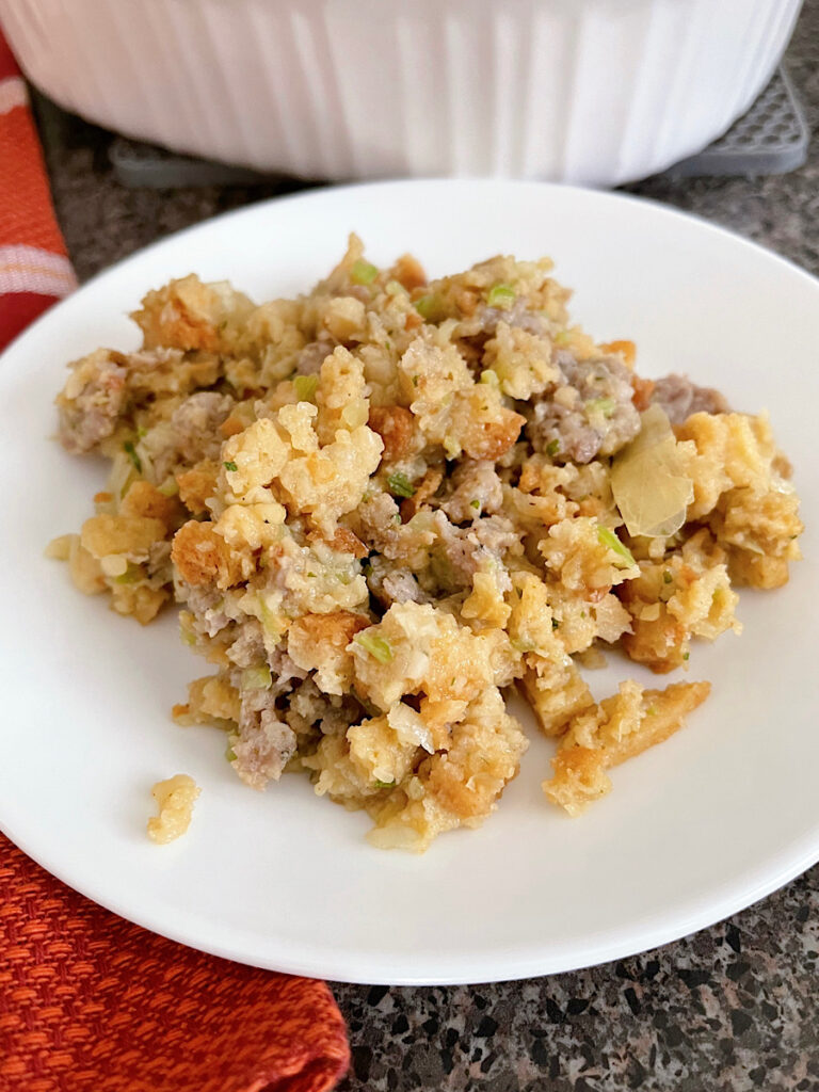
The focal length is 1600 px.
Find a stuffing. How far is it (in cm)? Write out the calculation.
Position in the image: (418, 531)
Edge pixels: (63, 444), (779, 585)
Apparent span = sqrt((779 - 63)^2 + (585 - 444)^2) = 730 px
Actual span: about 15.0 cm
Distance from the camera = focal length * actual span / apparent span = 1600 * 15.0 / 730 = 32.9 cm
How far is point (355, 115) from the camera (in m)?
0.404
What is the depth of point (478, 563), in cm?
31.8
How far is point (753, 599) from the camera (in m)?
0.337
